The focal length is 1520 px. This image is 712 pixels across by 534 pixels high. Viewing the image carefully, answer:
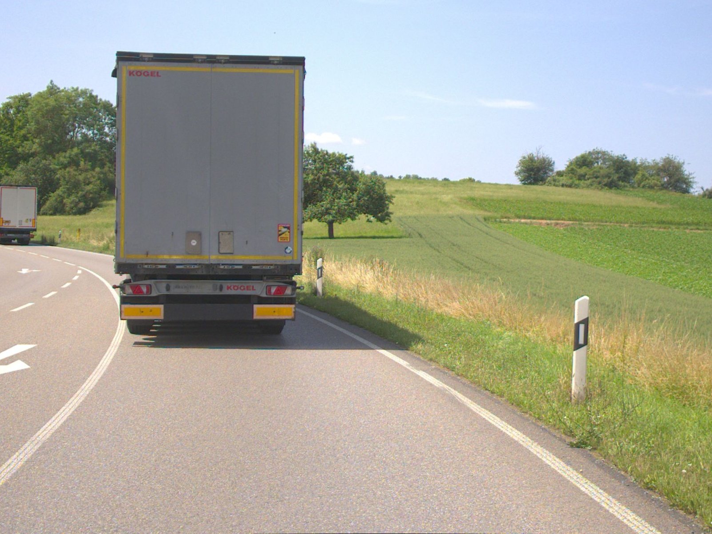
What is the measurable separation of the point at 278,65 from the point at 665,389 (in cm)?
756

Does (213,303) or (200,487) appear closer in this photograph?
(200,487)

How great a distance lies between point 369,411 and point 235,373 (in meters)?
3.86

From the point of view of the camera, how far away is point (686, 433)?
38.1ft

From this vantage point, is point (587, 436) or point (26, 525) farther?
point (587, 436)

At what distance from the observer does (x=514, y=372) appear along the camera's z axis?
16.5 meters

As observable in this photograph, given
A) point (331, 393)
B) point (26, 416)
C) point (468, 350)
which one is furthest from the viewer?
point (468, 350)

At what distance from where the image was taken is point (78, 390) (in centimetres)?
1497

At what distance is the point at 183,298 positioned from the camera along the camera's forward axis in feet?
69.3

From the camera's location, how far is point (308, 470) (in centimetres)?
1026

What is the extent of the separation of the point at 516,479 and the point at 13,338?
43.8 feet

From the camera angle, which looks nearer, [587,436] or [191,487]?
[191,487]

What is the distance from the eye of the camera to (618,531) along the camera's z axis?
8.03 metres

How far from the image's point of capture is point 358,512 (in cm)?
856

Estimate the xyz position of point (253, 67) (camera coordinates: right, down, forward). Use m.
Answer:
(-1.35, -2.62, 20.13)

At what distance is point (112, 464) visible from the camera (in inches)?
412

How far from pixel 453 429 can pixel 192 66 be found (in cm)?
928

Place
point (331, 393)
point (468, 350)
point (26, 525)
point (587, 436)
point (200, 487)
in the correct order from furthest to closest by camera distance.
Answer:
point (468, 350) → point (331, 393) → point (587, 436) → point (200, 487) → point (26, 525)

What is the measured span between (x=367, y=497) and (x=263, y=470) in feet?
4.27

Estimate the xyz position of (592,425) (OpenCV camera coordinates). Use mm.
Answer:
(1887, 1259, 12164)

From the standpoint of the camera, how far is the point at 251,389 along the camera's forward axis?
15229mm

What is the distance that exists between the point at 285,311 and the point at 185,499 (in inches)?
451

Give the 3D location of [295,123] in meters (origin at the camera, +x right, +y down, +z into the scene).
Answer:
(-0.80, -1.89, 20.21)
